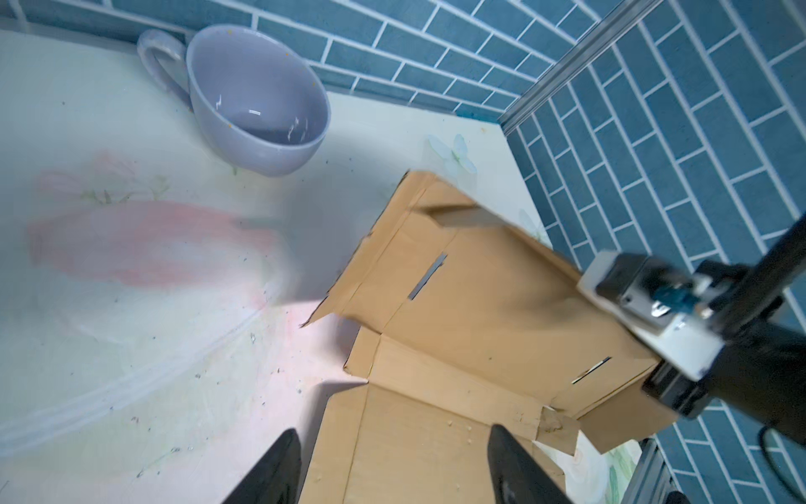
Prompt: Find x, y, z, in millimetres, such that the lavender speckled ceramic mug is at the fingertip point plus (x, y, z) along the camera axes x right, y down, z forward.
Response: (-145, -227, 208)

